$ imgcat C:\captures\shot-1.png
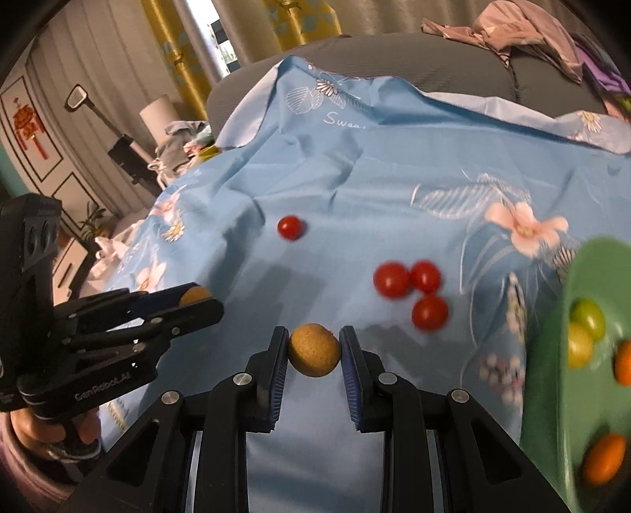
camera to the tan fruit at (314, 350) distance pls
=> Approx. 104 mm.
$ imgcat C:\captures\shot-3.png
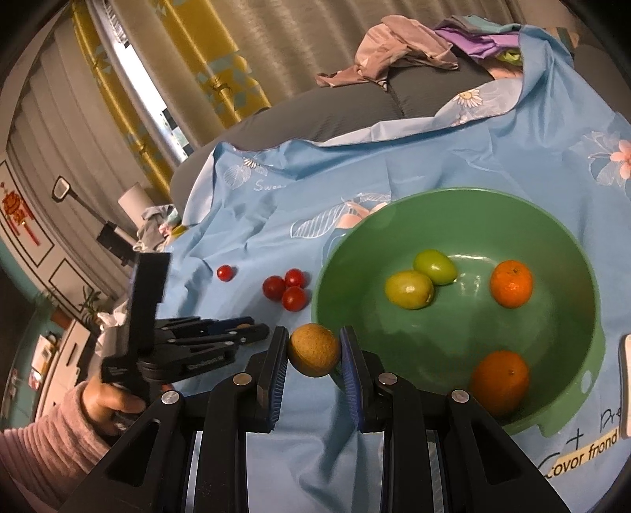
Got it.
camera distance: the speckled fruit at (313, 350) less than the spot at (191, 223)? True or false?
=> True.
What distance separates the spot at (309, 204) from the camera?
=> Approx. 447 mm.
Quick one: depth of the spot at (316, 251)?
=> Approx. 334 mm.
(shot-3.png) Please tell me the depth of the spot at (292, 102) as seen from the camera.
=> Approx. 548 mm.
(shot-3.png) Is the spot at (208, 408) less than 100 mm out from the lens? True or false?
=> True.
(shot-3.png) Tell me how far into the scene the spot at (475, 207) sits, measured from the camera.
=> Approx. 184 mm.
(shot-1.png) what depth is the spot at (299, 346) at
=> Approx. 106 mm.
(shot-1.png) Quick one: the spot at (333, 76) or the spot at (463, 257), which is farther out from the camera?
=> The spot at (333, 76).
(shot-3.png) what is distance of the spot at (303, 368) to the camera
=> Approx. 104 mm.
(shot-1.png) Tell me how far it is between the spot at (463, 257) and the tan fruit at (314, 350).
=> Approx. 161 mm.
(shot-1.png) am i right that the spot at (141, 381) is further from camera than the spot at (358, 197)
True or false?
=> False.
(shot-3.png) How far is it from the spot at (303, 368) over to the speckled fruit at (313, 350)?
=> Approx. 10 mm.
